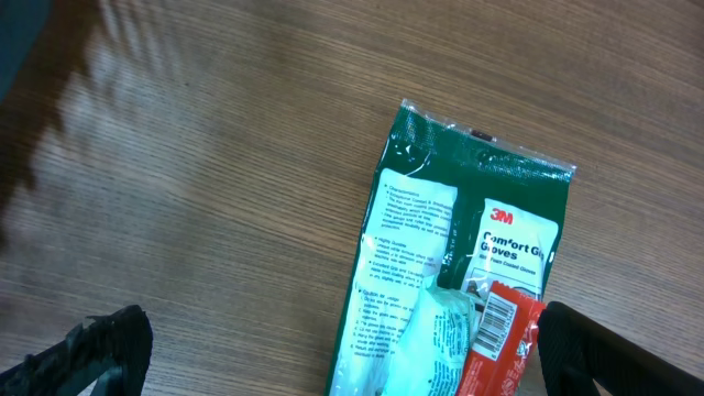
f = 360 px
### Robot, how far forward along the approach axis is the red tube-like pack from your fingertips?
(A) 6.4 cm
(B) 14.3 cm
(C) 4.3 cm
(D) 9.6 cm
A

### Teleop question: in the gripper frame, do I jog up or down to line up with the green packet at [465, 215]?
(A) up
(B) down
B

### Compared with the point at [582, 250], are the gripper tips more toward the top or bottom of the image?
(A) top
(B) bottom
B

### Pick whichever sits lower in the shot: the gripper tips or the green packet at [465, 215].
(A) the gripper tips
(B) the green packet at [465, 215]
A

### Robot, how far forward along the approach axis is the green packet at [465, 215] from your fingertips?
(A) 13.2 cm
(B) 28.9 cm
A

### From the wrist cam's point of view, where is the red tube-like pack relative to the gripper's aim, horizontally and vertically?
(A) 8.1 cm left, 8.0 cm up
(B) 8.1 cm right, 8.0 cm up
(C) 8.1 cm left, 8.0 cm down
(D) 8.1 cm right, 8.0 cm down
D

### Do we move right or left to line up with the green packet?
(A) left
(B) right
B

